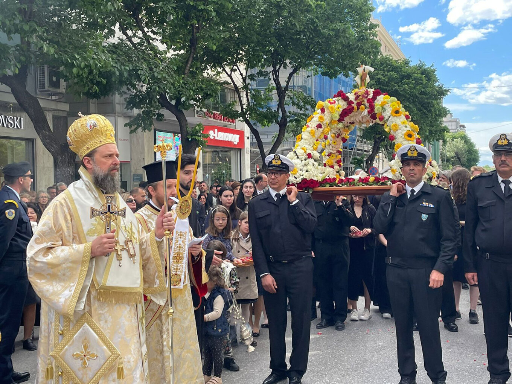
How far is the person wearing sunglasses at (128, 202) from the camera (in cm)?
914.1
